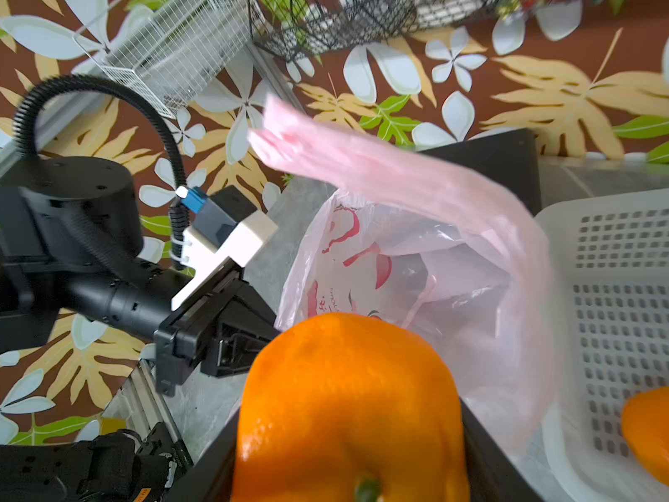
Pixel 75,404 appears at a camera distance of 660 mm.
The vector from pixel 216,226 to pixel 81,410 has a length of 774 mm.
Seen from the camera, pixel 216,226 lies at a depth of 190 mm.
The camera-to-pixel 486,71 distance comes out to 431 mm.
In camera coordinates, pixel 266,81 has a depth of 758 mm.
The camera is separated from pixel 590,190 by 391 mm.
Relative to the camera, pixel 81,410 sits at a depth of 671 mm.
